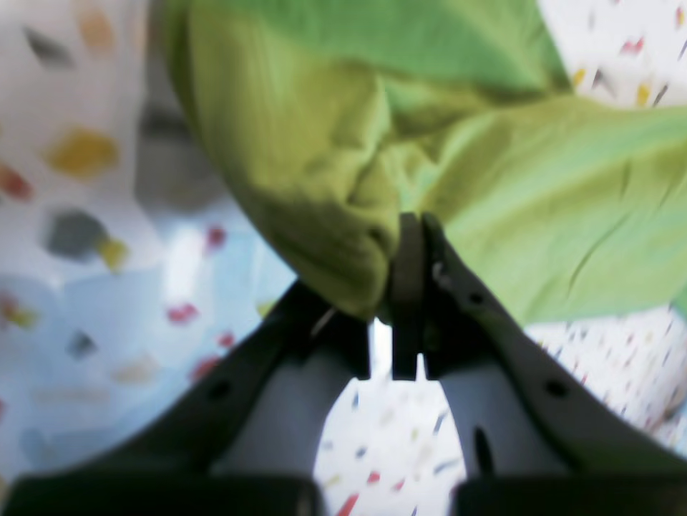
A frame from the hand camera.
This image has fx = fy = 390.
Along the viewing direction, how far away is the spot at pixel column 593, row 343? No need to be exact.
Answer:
Maybe 24 centimetres.
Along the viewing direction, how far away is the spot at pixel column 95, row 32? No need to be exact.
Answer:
Maybe 10 centimetres.
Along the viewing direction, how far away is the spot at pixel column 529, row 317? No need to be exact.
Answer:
Maybe 20 centimetres.
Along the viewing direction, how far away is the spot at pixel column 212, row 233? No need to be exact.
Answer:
Maybe 13 centimetres.
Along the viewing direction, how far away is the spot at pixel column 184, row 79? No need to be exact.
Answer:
Maybe 11 centimetres.
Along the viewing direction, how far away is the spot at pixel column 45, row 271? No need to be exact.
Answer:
Maybe 11 centimetres.
